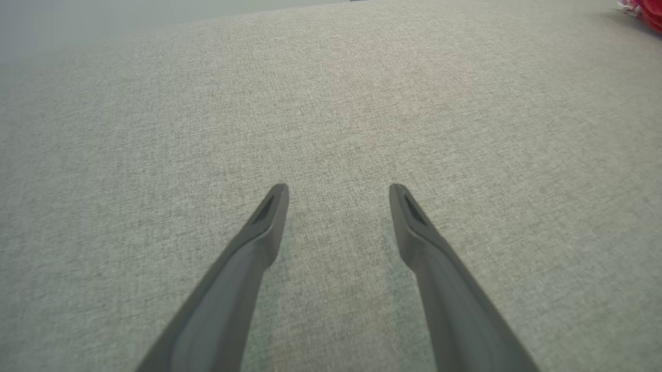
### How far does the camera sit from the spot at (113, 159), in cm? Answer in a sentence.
The distance from the camera to the spot at (113, 159) is 13.7 cm.

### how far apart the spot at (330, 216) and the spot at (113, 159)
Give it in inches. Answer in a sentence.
In the real scene, the spot at (330, 216) and the spot at (113, 159) are separated by 5.0 in, point to point.

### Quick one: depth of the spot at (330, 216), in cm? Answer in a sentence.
In this image, the depth of the spot at (330, 216) is roughly 11.9 cm.

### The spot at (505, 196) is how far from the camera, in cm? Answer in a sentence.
The estimated depth of the spot at (505, 196) from the camera is 12.6 cm.

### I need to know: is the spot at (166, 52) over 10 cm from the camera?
Yes

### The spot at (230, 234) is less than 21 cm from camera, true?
Yes

